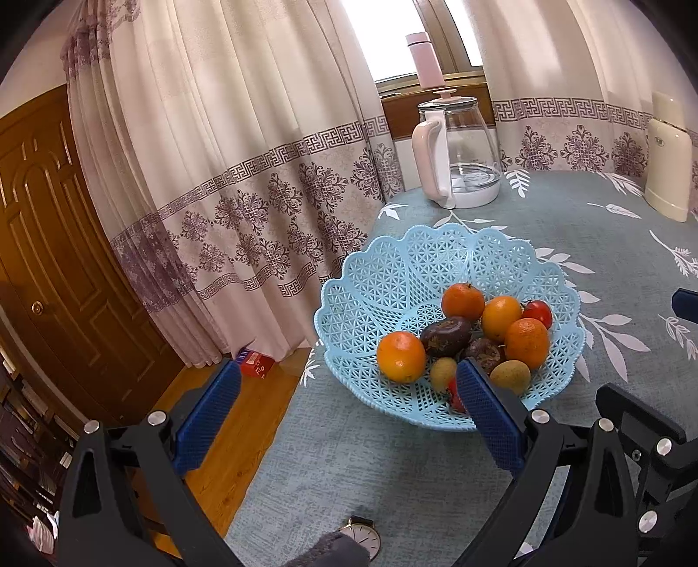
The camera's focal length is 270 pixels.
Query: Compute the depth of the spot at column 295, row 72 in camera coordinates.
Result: Approximately 19.6 inches.
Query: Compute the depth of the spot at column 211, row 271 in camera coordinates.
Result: Approximately 41.8 inches.
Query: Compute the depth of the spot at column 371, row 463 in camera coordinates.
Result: Approximately 6.1 inches.
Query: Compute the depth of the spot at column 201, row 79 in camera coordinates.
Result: Approximately 19.7 inches.
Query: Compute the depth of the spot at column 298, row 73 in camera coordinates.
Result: Approximately 19.7 inches.
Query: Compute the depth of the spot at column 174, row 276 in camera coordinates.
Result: Approximately 44.5 inches.
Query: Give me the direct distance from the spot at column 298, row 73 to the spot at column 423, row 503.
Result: Around 30.3 inches.
